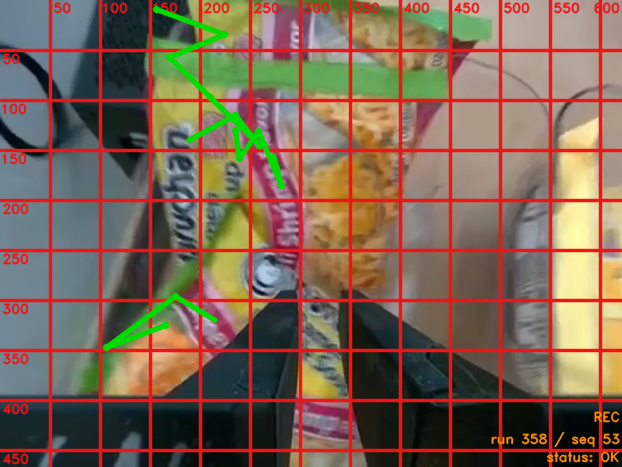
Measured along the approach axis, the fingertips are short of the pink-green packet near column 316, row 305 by 70 millimeters.
